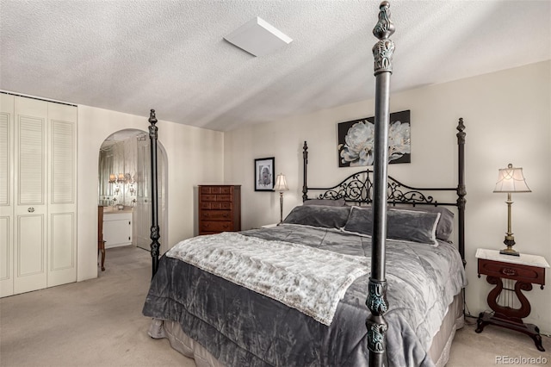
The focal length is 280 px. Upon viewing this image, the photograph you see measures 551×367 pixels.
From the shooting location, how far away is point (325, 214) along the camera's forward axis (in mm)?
3375

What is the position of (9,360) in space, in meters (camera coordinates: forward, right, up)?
(2.10, -2.00, -1.33)

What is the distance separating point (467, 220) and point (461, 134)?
892 millimetres

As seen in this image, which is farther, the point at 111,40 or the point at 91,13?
the point at 111,40

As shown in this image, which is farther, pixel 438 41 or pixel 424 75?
pixel 424 75

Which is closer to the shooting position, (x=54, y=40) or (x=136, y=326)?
(x=54, y=40)

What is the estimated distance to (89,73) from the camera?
2.80 metres

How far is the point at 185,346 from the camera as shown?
2.13 meters

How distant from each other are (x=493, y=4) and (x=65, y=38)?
299cm

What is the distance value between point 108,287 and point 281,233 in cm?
245

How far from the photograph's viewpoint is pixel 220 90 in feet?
10.8

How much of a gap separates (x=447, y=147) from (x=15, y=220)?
16.9 ft

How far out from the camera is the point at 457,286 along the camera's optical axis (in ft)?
7.72

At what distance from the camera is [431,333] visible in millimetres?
1507

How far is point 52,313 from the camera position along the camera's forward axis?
2.90 meters

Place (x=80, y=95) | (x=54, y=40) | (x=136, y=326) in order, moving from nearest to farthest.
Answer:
(x=54, y=40) → (x=136, y=326) → (x=80, y=95)

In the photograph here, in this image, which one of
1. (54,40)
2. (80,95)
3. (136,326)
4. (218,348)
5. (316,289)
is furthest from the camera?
(80,95)

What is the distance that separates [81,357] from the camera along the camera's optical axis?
7.01 feet

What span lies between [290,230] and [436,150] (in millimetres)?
1864

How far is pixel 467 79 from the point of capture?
2918 mm

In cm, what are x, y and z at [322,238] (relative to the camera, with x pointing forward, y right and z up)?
(274, 46, -53)

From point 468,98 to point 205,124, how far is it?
12.8 feet

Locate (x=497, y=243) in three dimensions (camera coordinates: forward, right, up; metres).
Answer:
(2.74, 2.17, -0.59)
